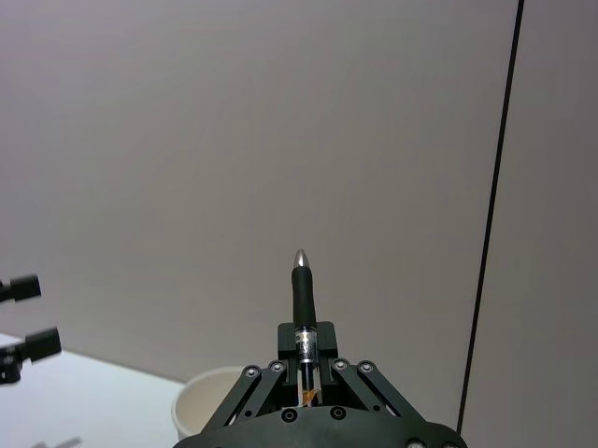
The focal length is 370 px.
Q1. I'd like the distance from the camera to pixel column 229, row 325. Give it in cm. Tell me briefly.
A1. Depth: 44cm.

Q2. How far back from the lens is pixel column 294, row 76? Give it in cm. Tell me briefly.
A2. Depth: 37cm.

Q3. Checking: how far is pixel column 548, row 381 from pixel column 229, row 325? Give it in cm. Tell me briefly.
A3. ~33cm

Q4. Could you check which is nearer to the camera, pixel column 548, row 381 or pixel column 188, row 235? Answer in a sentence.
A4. It looks like pixel column 548, row 381 is nearer.

